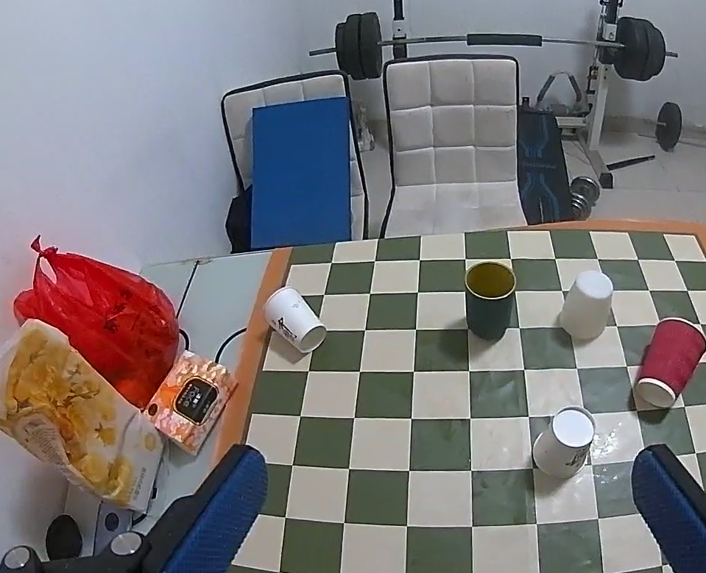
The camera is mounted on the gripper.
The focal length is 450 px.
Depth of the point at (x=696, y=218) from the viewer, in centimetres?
174.0 centimetres
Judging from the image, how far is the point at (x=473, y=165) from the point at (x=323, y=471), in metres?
1.128 metres
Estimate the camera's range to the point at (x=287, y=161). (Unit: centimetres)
131.7 centimetres
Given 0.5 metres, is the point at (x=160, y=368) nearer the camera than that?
no
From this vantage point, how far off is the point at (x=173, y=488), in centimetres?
60.6 centimetres
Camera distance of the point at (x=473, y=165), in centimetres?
139.9 centimetres
